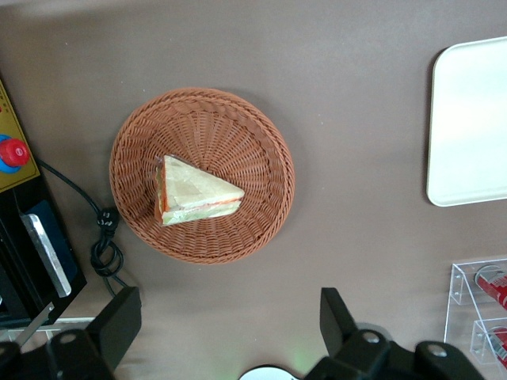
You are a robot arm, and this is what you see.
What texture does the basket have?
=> It has a woven wicker texture.
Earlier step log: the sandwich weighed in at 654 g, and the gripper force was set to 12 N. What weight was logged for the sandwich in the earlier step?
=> 654 g
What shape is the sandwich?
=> The sandwich is a triangular wedge.
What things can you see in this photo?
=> There is a sandwich in a basket, a white tray, red cans in a clear holder, a black and yellow device with a red button, a black cable, and parts of a black gripper.
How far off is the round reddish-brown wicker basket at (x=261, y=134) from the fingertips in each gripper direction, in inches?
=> right: 0.9 inches / up: 3.6 inches / forward: 13.0 inches
